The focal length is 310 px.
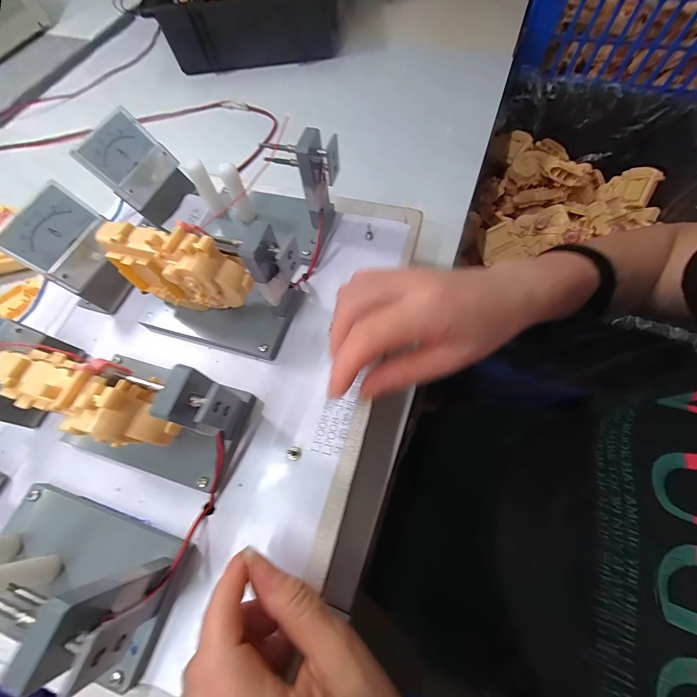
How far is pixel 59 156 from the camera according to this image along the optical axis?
1.618ft

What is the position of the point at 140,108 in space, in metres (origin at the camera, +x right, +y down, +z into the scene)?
(-0.407, -0.469, 0.596)

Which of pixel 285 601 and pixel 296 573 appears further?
pixel 296 573

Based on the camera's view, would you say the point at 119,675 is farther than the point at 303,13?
No

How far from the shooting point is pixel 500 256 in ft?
1.87

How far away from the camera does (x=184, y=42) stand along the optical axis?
52.1 cm

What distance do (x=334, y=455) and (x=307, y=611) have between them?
0.08 meters

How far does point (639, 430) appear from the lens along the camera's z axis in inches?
7.56

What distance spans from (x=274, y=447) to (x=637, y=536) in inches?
8.83

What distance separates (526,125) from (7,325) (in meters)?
0.91

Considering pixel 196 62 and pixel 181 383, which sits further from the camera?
pixel 196 62

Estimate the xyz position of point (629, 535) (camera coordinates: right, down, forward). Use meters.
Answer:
(0.165, 0.110, 0.179)

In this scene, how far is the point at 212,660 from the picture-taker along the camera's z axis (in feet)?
0.39

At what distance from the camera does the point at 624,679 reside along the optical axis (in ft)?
0.51

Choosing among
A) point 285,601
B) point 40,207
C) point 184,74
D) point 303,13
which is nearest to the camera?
point 285,601

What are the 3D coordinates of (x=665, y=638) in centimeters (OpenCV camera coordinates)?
(15.5, 14.1, 14.9)

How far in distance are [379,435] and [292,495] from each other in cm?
11.2

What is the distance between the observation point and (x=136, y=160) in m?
0.28

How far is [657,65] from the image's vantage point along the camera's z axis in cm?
63.6

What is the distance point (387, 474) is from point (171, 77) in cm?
77.0

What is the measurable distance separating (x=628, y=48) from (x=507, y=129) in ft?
0.87

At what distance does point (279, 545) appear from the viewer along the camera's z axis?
0.19 meters

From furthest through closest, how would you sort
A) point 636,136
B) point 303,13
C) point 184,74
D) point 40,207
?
point 636,136 > point 184,74 > point 303,13 > point 40,207
